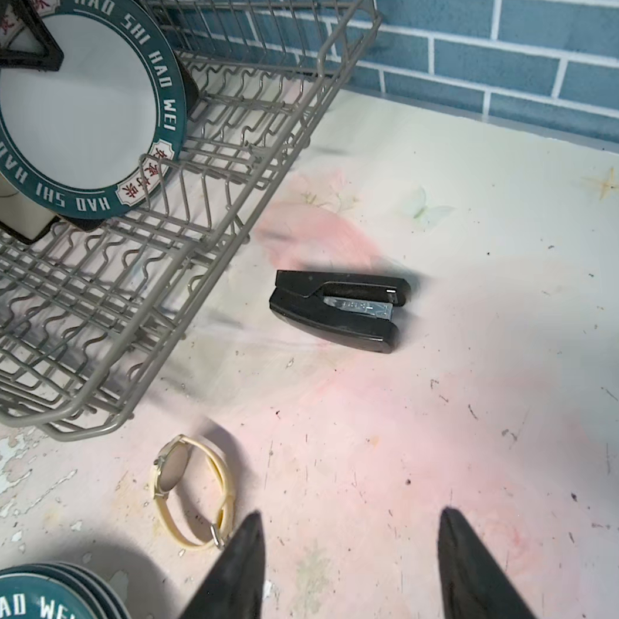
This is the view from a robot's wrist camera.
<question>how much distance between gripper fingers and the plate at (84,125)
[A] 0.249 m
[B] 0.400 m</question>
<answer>B</answer>
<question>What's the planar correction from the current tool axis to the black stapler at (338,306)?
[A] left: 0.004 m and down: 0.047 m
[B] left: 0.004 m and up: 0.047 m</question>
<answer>A</answer>
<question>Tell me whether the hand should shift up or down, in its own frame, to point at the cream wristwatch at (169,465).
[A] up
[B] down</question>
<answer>B</answer>
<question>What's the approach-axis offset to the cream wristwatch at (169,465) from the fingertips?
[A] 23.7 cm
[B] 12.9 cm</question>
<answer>B</answer>
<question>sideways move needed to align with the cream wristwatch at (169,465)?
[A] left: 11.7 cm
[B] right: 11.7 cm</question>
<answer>A</answer>
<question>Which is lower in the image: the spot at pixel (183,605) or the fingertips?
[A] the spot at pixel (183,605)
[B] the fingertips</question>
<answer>A</answer>
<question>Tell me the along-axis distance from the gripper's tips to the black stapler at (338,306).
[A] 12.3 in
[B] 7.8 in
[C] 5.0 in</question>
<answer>B</answer>
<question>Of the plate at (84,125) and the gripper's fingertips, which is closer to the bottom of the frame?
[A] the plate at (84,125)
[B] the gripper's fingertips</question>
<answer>B</answer>
